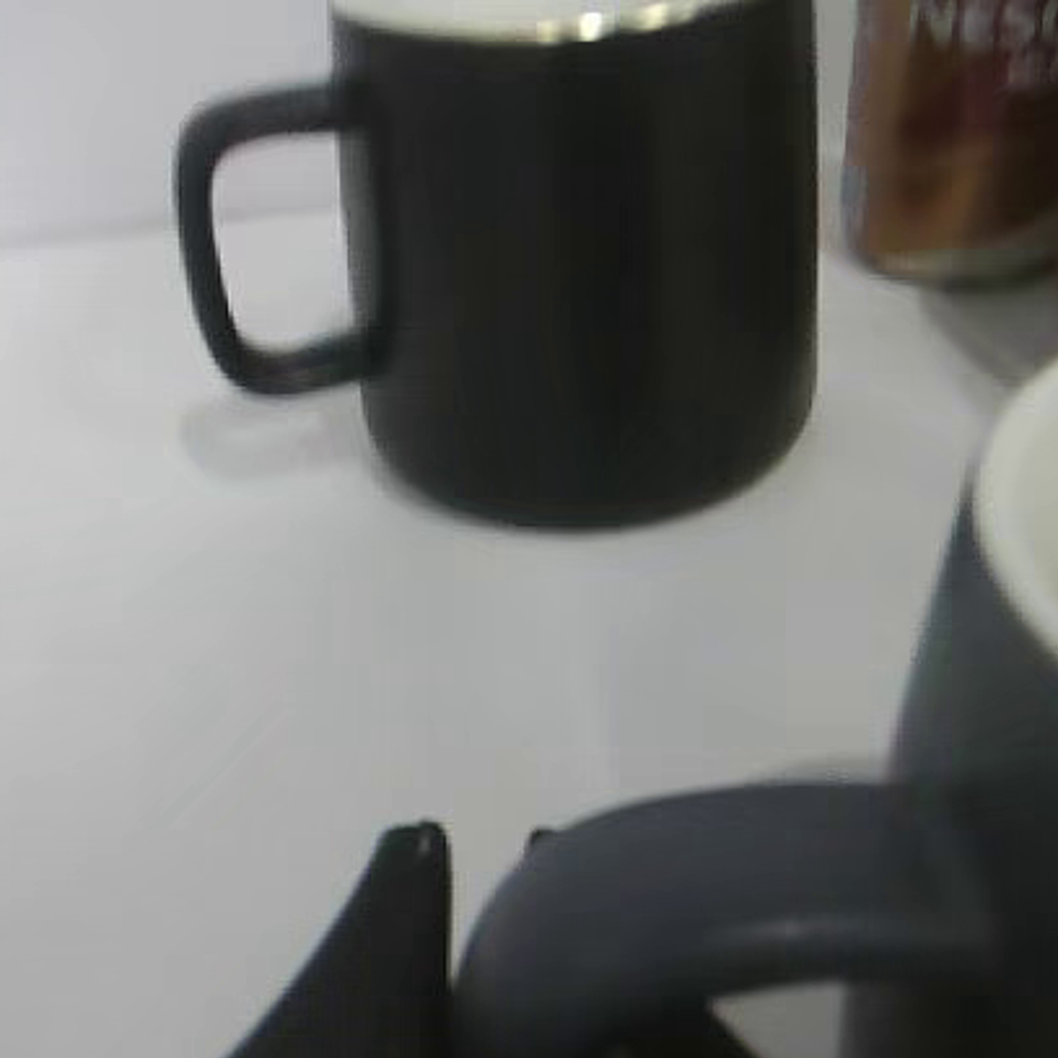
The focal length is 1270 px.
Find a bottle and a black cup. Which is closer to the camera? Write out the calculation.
Bottle: pixel (968, 89), depth: about 27.0 cm
Black cup: pixel (584, 193), depth: about 19.5 cm
Compare the depths: 19.5 < 27.0
Closer to the camera: black cup
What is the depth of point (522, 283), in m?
0.20
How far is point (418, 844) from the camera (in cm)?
11.2
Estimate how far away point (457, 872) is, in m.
0.17
